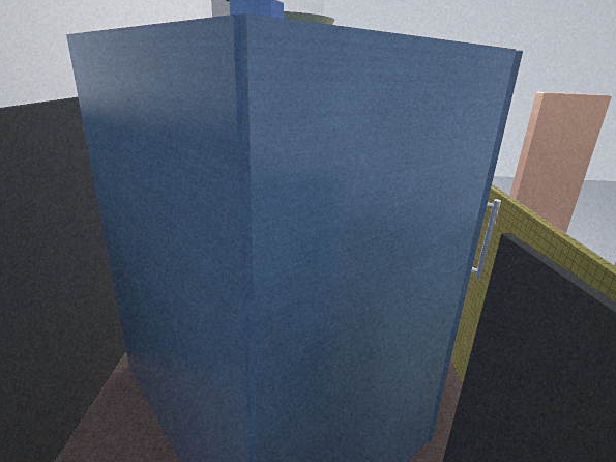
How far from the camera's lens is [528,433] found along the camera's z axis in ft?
0.863

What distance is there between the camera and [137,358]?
65.3 centimetres

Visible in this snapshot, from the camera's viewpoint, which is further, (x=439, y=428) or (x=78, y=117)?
(x=78, y=117)

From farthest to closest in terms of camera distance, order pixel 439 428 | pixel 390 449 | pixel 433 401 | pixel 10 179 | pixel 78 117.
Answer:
pixel 78 117 > pixel 10 179 > pixel 439 428 > pixel 433 401 > pixel 390 449

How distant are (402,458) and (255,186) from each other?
1.681ft

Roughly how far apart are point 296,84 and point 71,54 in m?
0.440

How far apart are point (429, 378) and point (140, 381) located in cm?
49.0

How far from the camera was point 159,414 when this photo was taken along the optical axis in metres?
0.610

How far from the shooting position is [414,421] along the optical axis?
0.544 meters

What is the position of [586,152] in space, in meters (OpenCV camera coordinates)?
(1.386, -0.390, 1.896)

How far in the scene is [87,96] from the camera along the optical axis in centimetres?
50.1

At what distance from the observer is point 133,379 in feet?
2.339

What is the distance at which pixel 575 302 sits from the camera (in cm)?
22.2

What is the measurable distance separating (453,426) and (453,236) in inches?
7.62

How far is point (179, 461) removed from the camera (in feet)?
1.874

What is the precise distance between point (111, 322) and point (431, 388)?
3.075 feet

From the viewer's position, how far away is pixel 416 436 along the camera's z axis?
0.570 meters

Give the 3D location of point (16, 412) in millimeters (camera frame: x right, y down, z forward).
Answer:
(-568, 353, 758)

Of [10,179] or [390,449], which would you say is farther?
[10,179]

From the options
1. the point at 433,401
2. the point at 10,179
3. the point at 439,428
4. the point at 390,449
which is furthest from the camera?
the point at 10,179

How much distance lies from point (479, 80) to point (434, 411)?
0.477 m

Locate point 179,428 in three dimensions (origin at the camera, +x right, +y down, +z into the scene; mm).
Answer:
(-173, 267, 523)

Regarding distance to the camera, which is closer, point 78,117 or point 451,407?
point 451,407
